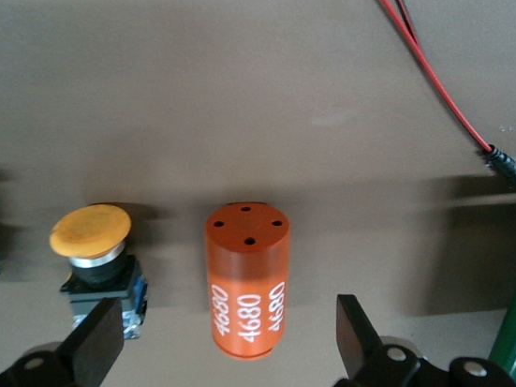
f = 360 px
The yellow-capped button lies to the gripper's left.
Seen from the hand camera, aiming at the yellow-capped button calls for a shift up.
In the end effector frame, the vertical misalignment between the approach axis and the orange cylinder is 5 mm up.
